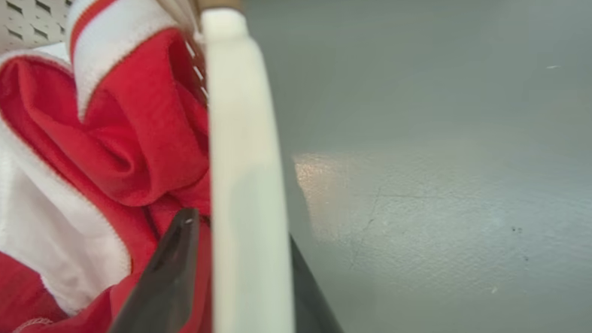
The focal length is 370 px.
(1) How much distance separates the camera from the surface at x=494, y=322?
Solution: 17.1 centimetres
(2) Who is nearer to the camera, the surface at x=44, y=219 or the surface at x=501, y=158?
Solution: the surface at x=44, y=219
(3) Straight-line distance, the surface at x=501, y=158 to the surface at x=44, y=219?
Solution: 18.9 centimetres
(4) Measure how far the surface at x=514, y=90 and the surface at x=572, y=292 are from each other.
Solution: 9.2 centimetres
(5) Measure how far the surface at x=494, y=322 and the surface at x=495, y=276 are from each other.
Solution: 2.0 centimetres
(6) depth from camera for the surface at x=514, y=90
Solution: 18.5 centimetres
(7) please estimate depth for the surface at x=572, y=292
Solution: 17.1 centimetres
